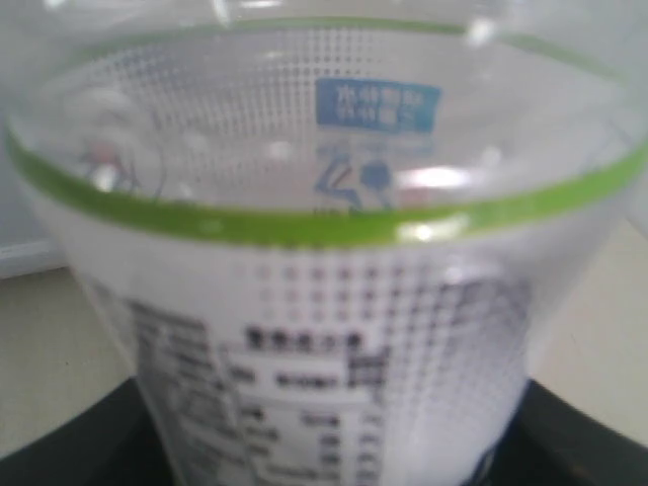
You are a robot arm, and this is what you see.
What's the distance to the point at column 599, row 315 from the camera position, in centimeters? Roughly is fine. ~27 cm
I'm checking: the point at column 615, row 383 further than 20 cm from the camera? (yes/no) yes
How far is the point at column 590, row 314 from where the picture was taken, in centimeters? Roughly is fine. ~26 cm
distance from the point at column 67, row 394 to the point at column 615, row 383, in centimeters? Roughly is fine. ~23 cm
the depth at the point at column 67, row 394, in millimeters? ~166 mm
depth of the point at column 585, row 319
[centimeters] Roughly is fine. ~26 cm
